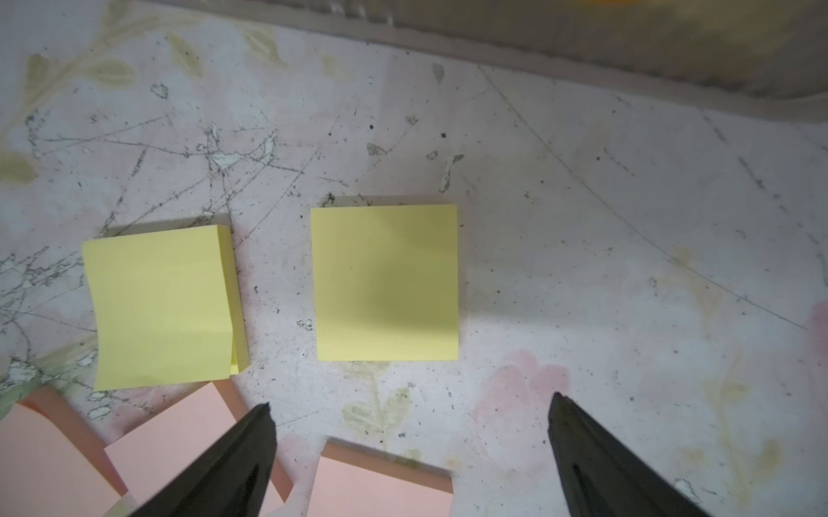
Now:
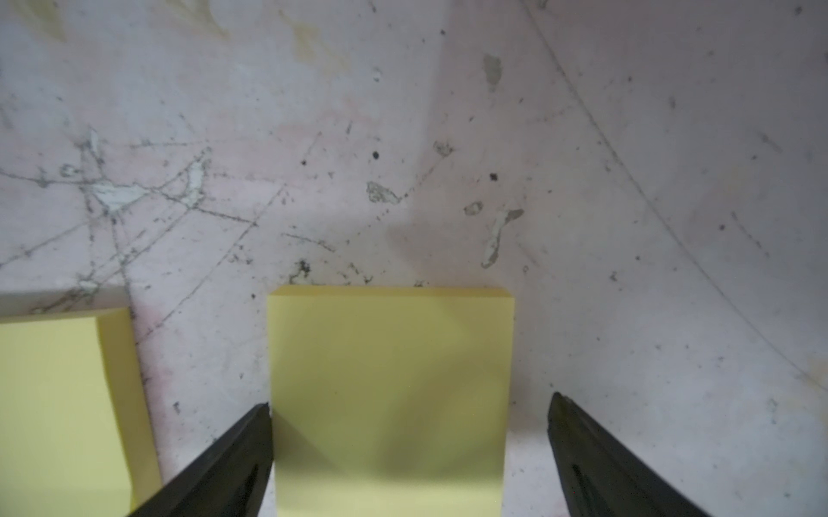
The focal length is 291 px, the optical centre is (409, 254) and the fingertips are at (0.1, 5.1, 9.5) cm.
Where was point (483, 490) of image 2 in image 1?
[446, 338]
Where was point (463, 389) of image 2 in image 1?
[428, 262]
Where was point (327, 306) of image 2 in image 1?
[344, 213]
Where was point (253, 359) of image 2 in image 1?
[301, 256]
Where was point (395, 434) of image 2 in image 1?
[387, 292]
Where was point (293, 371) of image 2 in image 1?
[325, 256]
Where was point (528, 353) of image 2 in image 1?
[474, 248]
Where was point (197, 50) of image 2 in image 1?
[270, 75]
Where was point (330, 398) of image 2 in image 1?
[347, 269]
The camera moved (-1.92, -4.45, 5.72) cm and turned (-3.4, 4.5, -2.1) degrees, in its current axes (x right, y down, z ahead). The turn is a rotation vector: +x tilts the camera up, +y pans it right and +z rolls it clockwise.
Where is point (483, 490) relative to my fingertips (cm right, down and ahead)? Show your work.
In image 1: (446, 338)
Lens distortion: small
With the camera's turn undone = (446, 338) rotated by (3.4, -4.5, 2.1) degrees = (420, 320)
Disparity in y = 320 - 490 = -170 px
Pixels from centre = 320 - 254 = 66 px
Depth = (focal length · move down - pixels from centre · move ahead) / disparity = (291 · (-4.45) - 66 · 5.72) / (-170) = (-1294.95 - 377.52) / (-170) = -1672.47 / (-170) = 9.8 cm
Right of the camera ≈ 2.5 cm
Down from the camera ≈ 7.5 cm
Offset = (right, down, depth) - fingertips = (2.5, 7.5, 9.8) - (0.1, 5.1, 9.5) = (2.4, 2.4, 0.3) cm
Between the fingers? no
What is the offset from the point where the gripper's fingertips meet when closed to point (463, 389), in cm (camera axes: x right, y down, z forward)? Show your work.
In image 1: (428, 262)
Lens distortion: small
With the camera's turn undone = (428, 262) rotated by (3.4, -4.5, 2.1) degrees = (405, 245)
Disparity in y = 245 - 389 = -144 px
Pixels from centre = 245 - 254 = -9 px
Depth = (focal length · move down - pixels from centre · move ahead) / disparity = (291 · (-4.45) - (-9) · 5.72) / (-144) = (-1294.95 - (-51.48)) / (-144) = -1243.47 / (-144) = 8.6 cm
Right of the camera ≈ 1.6 cm
Down from the camera ≈ 3.7 cm
Offset = (right, down, depth) - fingertips = (1.6, 3.7, 8.6) - (0.1, 5.1, 9.5) = (1.5, -1.4, -0.9) cm
Between the fingers? maybe
